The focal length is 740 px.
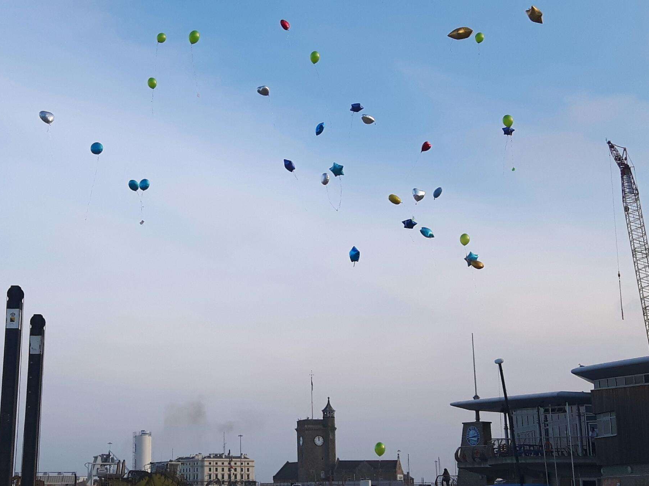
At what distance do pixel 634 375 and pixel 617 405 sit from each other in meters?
2.48

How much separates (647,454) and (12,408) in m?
43.6

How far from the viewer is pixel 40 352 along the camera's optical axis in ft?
185

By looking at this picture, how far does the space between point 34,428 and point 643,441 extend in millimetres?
42642

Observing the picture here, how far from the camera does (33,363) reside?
5588 centimetres

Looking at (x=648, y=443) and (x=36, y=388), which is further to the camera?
(x=36, y=388)

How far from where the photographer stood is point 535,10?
126 ft

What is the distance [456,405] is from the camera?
69089 millimetres

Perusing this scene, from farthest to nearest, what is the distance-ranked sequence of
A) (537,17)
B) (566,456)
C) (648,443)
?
(566,456) → (648,443) → (537,17)

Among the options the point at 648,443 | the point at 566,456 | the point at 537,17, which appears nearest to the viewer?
the point at 537,17

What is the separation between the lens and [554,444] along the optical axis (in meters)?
56.3

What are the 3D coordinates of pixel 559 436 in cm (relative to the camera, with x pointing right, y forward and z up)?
(1874, 5885, -1545)

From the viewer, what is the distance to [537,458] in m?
55.8

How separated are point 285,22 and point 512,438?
3278 cm

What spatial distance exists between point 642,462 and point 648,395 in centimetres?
424

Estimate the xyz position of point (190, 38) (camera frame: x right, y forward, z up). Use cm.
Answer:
(-740, 4077, 1130)

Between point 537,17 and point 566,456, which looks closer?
point 537,17

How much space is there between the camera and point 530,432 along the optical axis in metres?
62.3

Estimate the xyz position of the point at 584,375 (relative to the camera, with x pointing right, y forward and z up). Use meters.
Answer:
(18.38, 52.13, -9.35)

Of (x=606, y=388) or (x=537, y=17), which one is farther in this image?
(x=606, y=388)

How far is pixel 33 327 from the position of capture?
56848 millimetres

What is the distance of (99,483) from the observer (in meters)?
64.6

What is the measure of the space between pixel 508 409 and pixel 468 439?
17.7 meters
